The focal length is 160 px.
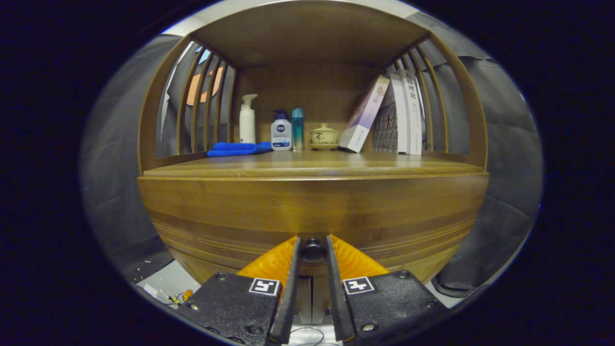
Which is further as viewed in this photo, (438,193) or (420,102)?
(420,102)

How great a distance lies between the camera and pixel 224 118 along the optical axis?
1.377 feet

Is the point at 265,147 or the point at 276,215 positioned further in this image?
the point at 265,147

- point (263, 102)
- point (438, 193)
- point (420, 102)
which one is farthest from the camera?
point (263, 102)

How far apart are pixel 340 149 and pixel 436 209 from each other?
31.2 centimetres

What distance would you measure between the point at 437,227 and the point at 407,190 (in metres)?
0.088

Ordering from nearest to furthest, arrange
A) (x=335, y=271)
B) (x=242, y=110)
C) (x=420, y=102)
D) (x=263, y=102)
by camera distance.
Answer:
(x=335, y=271), (x=420, y=102), (x=242, y=110), (x=263, y=102)

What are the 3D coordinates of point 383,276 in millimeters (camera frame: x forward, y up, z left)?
(59, -65, -41)

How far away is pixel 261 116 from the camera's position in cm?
45.4

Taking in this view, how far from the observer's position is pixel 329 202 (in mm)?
128

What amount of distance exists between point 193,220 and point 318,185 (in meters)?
0.151

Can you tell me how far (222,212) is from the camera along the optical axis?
13.3 cm

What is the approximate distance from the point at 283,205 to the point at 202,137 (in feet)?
1.121

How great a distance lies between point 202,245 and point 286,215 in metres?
0.132

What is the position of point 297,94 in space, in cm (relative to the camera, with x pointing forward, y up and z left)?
(43.6, 28.6, 3.5)

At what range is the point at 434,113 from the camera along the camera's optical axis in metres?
0.232

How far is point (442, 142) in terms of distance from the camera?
0.718 feet

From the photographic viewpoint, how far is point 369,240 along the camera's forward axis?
136 mm

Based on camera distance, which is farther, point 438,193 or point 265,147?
point 265,147

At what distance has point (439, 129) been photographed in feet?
0.737

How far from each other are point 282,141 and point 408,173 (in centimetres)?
36.5

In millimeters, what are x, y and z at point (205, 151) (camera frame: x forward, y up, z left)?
(327, 64, 256)

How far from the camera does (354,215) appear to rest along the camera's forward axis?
0.131m
